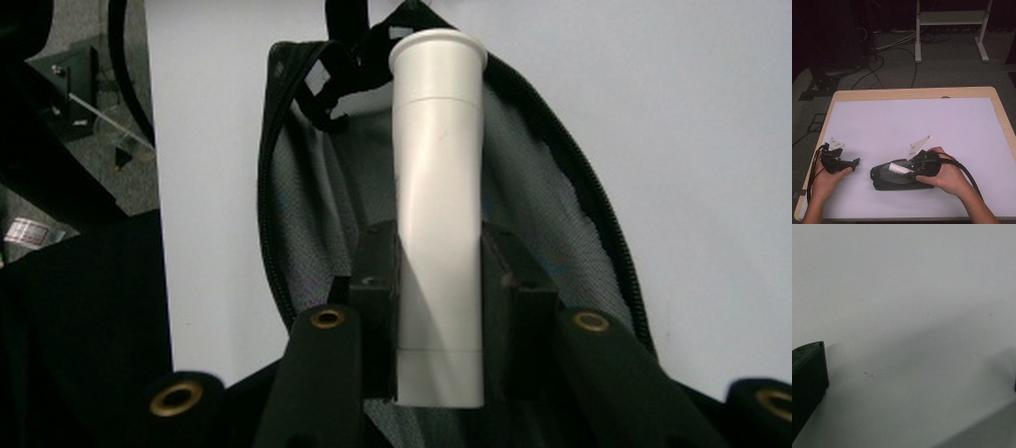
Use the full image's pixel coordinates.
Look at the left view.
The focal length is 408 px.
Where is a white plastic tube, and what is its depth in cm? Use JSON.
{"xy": [435, 169], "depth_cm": 10.2}
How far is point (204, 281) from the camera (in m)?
0.187
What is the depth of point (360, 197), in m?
0.194
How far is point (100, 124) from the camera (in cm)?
103.8
